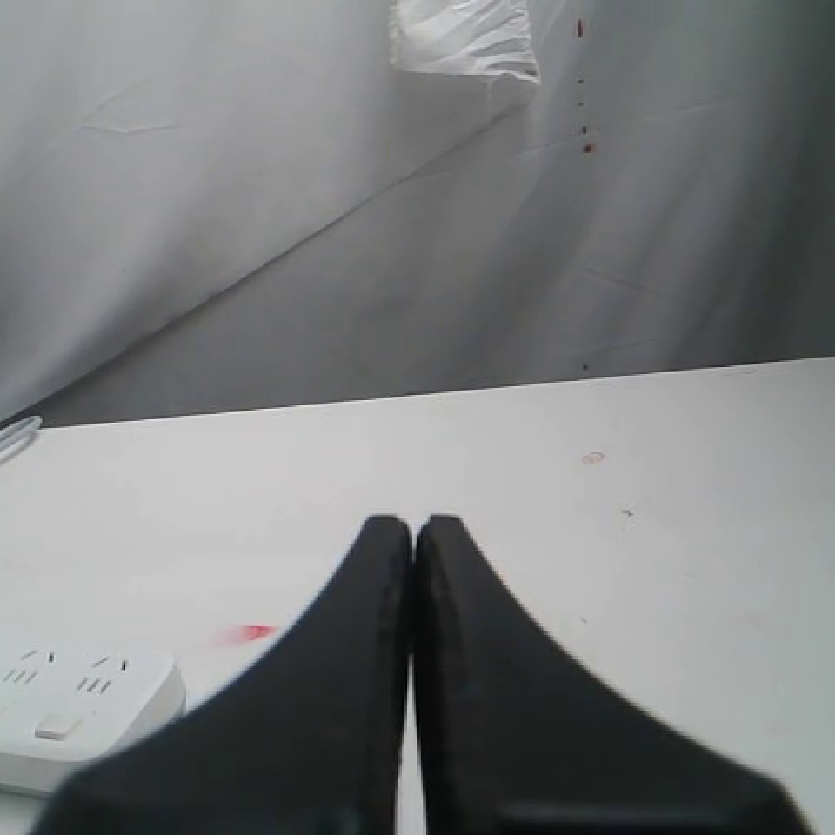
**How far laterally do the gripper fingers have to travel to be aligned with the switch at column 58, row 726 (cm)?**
I'd say 14.7 centimeters left.

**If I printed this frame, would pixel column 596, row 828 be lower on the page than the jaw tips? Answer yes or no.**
Yes.

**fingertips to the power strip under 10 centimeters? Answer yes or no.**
No

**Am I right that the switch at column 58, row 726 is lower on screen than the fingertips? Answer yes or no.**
Yes.

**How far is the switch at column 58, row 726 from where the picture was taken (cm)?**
That's 37.2 centimeters.

